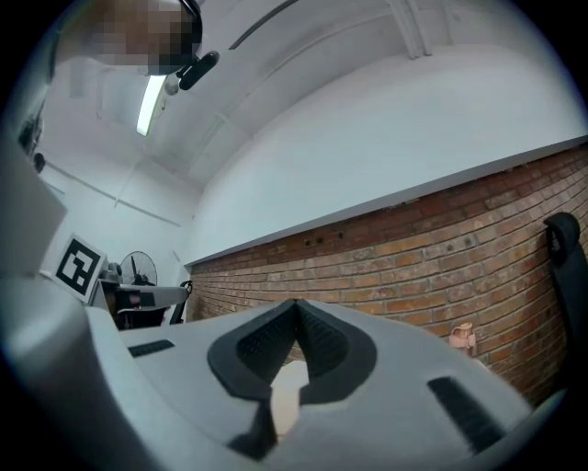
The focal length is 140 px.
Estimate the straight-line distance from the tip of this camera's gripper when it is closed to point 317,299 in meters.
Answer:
0.597

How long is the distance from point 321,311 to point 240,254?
3.880ft

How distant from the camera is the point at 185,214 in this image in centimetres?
218.8

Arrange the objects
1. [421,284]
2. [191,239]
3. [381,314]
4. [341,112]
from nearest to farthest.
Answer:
[421,284]
[381,314]
[341,112]
[191,239]

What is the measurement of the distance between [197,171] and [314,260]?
9.318 ft

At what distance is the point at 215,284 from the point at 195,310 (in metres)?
0.715

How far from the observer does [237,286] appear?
102.9 cm

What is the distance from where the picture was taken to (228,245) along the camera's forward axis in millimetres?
1046

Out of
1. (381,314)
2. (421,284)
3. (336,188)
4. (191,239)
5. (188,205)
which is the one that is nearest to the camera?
(421,284)

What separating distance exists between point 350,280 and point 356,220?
0.285m

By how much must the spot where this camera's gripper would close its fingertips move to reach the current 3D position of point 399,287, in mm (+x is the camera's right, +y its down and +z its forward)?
(401, 165, 332)

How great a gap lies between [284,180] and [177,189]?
2653mm

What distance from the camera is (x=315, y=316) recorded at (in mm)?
82

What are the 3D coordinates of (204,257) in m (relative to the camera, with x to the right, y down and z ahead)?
(-1.002, 0.285, 1.319)

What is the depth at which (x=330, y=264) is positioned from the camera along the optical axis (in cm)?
65.0

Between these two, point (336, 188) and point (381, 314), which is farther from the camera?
point (336, 188)

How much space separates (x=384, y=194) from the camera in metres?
0.462

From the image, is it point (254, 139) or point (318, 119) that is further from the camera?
point (254, 139)

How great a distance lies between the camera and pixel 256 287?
892mm

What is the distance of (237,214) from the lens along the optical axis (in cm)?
111.8

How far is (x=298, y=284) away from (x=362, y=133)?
889mm

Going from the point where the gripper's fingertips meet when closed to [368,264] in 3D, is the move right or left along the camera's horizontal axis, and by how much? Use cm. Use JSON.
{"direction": "right", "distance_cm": 31.5}

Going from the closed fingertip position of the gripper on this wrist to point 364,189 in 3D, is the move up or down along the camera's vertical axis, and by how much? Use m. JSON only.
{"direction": "up", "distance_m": 0.220}

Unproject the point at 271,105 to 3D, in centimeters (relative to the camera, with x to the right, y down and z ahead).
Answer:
(-31.3, -154.9, 134.2)

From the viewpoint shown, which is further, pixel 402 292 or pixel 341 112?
pixel 341 112

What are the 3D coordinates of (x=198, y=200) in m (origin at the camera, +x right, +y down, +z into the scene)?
(-2.042, -0.640, 2.491)

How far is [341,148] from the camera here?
666mm
